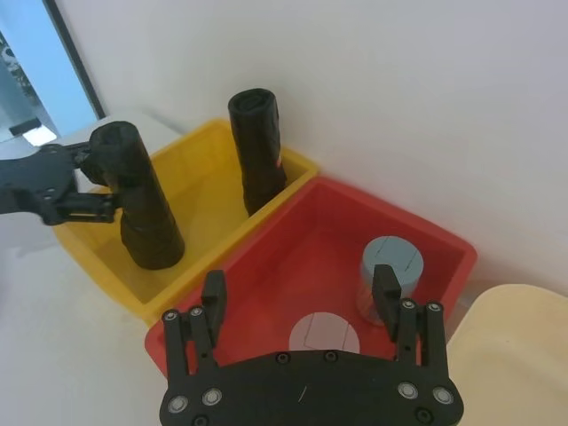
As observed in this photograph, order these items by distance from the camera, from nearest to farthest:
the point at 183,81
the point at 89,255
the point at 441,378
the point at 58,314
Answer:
the point at 441,378 < the point at 89,255 < the point at 58,314 < the point at 183,81

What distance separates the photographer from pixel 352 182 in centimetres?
38.1

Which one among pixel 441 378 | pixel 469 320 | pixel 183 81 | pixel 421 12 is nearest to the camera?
pixel 441 378

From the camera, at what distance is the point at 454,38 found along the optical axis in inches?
9.30

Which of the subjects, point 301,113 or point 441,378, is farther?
point 301,113

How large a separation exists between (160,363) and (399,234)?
24.3 centimetres

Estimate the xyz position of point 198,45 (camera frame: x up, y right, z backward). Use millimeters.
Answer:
(205, -107, -425)

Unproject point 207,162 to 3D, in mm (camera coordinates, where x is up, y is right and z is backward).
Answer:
(70, -109, -487)

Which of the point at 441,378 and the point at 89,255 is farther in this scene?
the point at 89,255

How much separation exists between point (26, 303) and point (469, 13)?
48.6cm

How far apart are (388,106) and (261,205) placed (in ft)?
0.561

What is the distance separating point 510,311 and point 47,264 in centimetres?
48.3

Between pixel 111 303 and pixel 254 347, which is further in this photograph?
pixel 111 303

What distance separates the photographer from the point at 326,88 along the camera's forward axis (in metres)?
0.335

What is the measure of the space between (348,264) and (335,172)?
10.3 cm

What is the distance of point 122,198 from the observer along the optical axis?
31.7 cm

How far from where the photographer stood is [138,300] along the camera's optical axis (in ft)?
0.949

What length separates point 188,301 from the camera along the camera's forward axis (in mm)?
289

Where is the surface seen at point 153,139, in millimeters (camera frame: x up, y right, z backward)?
(120, -215, -568)

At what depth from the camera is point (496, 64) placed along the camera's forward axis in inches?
8.98

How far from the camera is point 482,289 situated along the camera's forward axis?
34.4 cm

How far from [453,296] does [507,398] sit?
0.331 feet

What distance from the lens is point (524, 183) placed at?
261mm
